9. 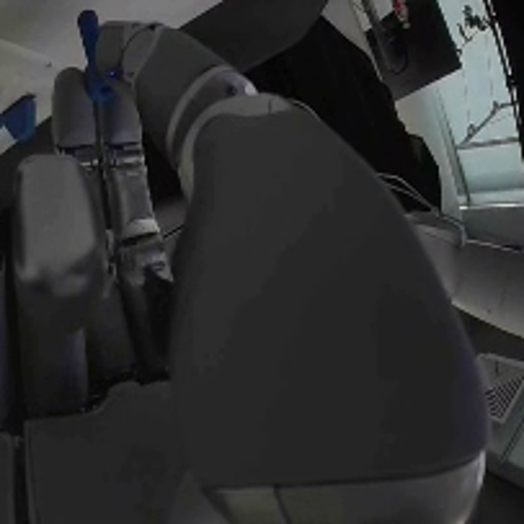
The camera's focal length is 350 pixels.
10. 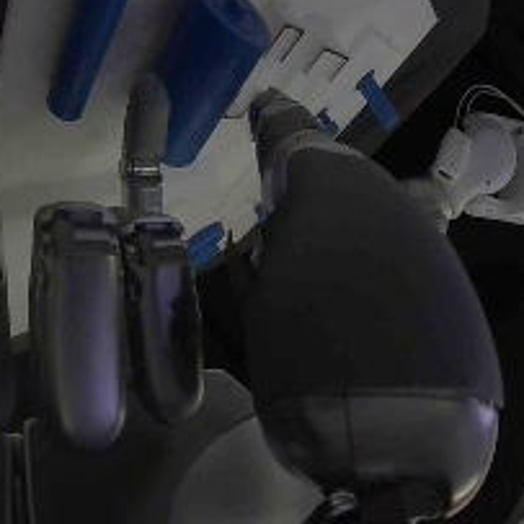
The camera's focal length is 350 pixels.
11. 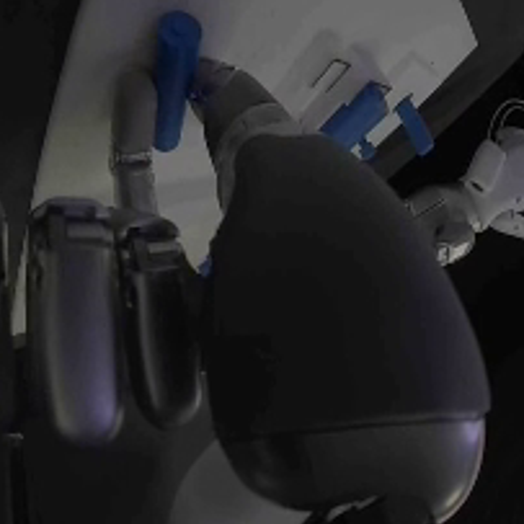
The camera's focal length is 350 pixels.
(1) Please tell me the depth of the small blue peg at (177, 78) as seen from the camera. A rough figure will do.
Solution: 0.1 m
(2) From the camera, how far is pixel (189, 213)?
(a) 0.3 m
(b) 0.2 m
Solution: (b)
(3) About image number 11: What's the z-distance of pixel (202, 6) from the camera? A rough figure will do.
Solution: 0.1 m
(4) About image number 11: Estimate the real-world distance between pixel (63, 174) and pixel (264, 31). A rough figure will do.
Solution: 0.1 m
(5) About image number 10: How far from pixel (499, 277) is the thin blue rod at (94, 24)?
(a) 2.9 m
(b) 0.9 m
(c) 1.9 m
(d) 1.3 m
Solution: (d)
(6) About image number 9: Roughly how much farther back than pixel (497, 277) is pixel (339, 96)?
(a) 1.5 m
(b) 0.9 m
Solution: (b)
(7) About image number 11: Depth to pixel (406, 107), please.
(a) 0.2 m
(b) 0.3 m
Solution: (b)
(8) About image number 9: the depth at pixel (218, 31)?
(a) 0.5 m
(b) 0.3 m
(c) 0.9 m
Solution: (b)
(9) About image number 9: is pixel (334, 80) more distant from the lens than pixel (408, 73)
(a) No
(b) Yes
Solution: (a)
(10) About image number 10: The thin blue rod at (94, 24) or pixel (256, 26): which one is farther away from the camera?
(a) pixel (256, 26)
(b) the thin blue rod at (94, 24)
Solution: (a)
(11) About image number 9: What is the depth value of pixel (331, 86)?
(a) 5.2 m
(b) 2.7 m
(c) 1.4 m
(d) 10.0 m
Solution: (c)
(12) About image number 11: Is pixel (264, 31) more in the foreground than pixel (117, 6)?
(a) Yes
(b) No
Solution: (b)
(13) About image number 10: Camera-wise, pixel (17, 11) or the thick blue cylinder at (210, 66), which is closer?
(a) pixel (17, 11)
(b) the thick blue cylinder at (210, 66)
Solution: (a)
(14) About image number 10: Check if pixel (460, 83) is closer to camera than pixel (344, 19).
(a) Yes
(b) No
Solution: (b)
